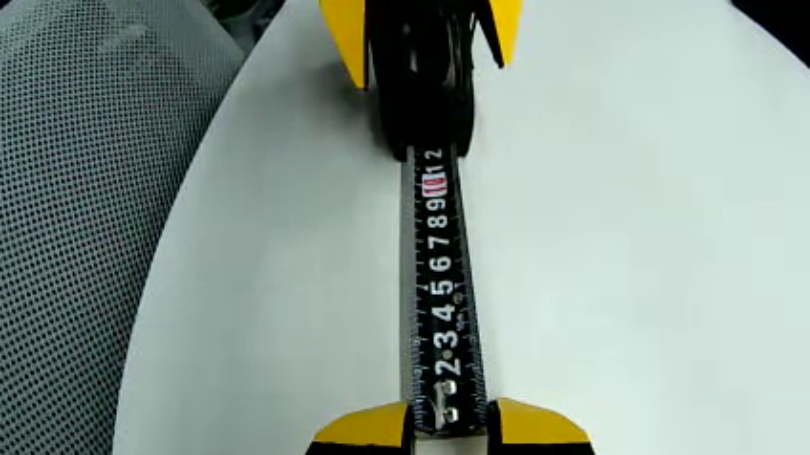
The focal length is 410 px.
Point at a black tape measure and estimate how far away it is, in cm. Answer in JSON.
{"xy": [449, 400], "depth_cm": 11.7}
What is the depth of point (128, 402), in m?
0.120
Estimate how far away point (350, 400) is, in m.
0.130
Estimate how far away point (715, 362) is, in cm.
13.0
